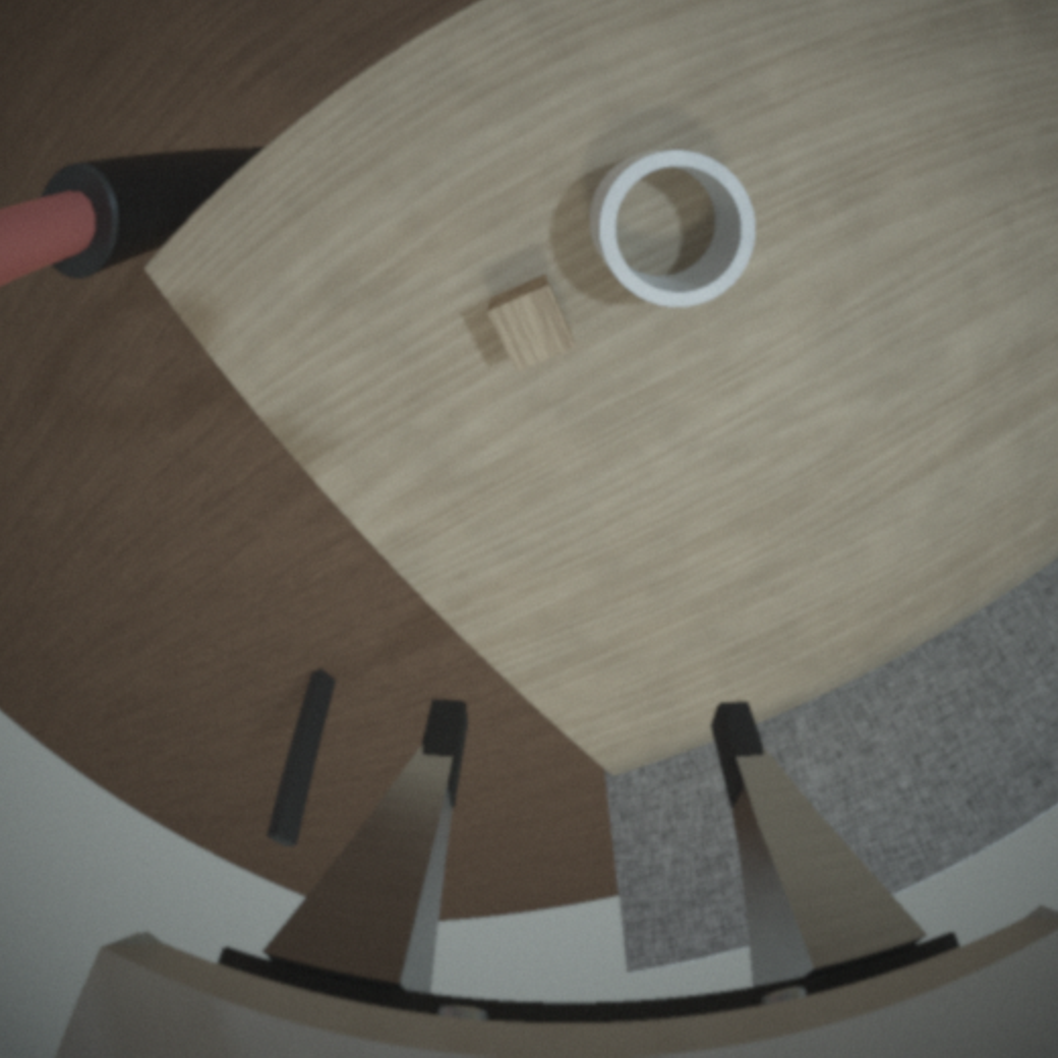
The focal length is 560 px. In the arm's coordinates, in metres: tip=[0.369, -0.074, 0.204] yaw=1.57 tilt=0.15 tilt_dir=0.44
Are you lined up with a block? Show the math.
Block: pixel (530, 322)
Where the gripper would land: (542, 324)
Offset right in the picture ≈ -0.007 m
Offset up in the picture ≈ 0.001 m
Picture right, in the arm's axes = (cos(yaw), sin(yaw)) = (cos(1.57), sin(1.57)) = (0.001, 1.000)
Picture up, in the arm's axes = (-sin(yaw), cos(yaw)) = (-1.000, 0.001)
Move = offset right × picture right + offset up × picture up = -0.007 × (0.001, 1.000) + 0.001 × (-1.000, 0.001) = (-0.001, -0.007) m
Target = tip + move = (0.369, -0.074) + (-0.001, -0.007) = (0.368, -0.081) m
Distance to move = √((-0.001)² + (-0.007)²) = 0.007 m
Lined up (within 0.02 m)? 0.007 < 0.02, so yes
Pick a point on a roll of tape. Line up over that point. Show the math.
Roll of tape: pixel (721, 249)
Where the gripper would land: (542, 324)
Offset right in the picture ≈ 0.113 m
Offset up in the picture ≈ 0.049 m
Picture right, in the arm's axes = (cos(yaw), sin(yaw)) = (cos(1.57), sin(1.57)) = (0.001, 1.000)
Picture up, in the arm's axes = (-sin(yaw), cos(yaw)) = (-1.000, 0.001)
Move = offset right × picture right + offset up × picture up = 0.113 × (0.001, 1.000) + 0.049 × (-1.000, 0.001) = (-0.049, 0.113) m
Target = tip + move = (0.369, -0.074) + (-0.049, 0.113) = (0.320, 0.039) m
Distance to move = √((-0.049)² + 0.113²) = 0.123 m
Lined up before the move (within 0.02 m)? 0.123 ≥ 0.02, so no
